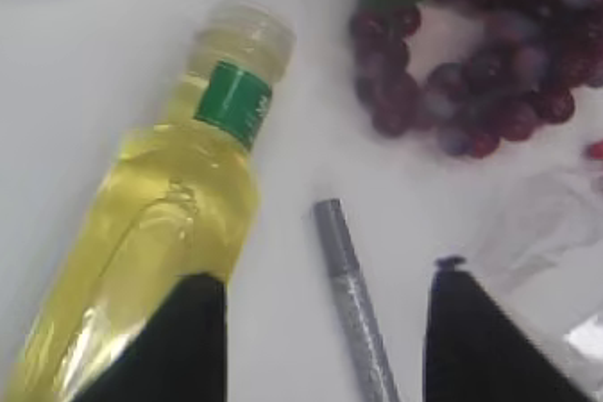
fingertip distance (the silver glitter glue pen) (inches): 10
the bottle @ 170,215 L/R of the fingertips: left
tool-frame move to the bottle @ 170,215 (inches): left 2; down 3; forward 7
